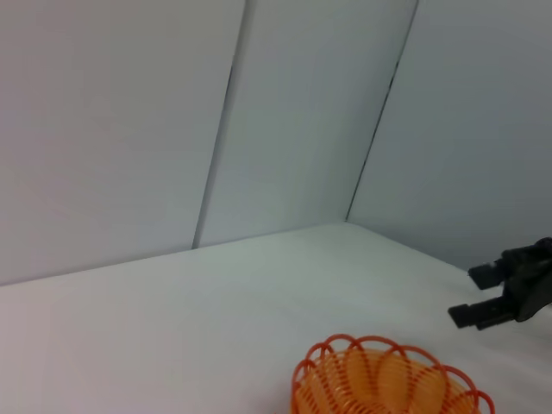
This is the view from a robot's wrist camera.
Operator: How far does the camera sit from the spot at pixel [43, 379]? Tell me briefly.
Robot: 33.7 cm.
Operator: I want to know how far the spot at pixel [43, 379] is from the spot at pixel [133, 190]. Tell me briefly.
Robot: The distance is about 20.5 cm.
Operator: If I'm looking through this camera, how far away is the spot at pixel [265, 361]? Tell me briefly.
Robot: Maybe 42.7 cm.
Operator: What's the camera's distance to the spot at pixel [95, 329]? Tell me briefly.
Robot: Roughly 40.5 cm.
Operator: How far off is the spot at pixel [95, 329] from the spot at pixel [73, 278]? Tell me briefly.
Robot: About 8.4 cm, straight-line.
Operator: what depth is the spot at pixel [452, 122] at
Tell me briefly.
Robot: 81.5 cm, roughly.
